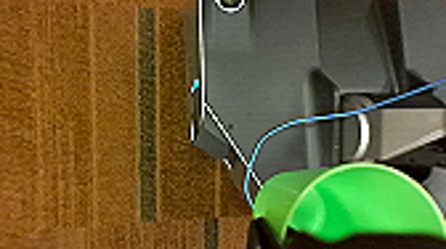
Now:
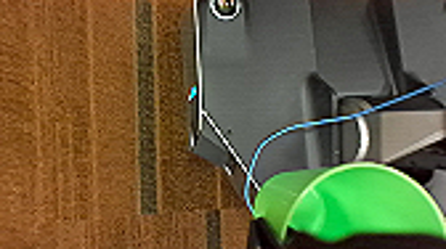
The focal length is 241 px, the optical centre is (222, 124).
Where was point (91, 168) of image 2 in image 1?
[91, 176]
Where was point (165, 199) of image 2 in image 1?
[165, 207]
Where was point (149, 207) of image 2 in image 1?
[149, 215]
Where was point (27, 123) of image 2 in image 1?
[28, 131]
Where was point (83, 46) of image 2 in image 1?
[85, 54]
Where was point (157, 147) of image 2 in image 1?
[158, 155]
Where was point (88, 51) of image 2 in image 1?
[91, 59]
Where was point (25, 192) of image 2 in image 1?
[25, 198]
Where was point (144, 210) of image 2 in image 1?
[144, 218]
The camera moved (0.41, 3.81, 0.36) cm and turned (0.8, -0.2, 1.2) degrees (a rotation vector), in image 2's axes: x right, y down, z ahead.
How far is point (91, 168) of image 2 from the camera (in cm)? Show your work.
Match in image 1: (91, 176)
Lens distortion: small
Without the rotation = (91, 176) rotated by (-0.8, 0.2, -1.2) degrees = (93, 182)
Parallax in y = 182 − 168 = 14 px
Pixels from centre = 182 − 124 = 58 px
Depth = (focal length × move down − pixels from centre × move ahead) ÷ parallax = (241 × 3.81 − 58 × 0.36) ÷ 14 = (918.21 − 20.88) ÷ 14 = 897.33 ÷ 14 = 64.1 cm
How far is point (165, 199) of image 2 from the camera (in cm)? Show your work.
Match in image 1: (165, 207)
Lens distortion: small
Without the rotation = (165, 207) rotated by (-0.8, 0.2, -1.2) degrees = (167, 212)
Parallax in y = 212 − 199 = 13 px
Pixels from centre = 212 − 124 = 88 px
Depth = (focal length × move down − pixels from centre × move ahead) ÷ parallax = (241 × 3.81 − 88 × 0.36) ÷ 13 = (918.21 − 31.68) ÷ 13 = 886.53 ÷ 13 = 68.2 cm
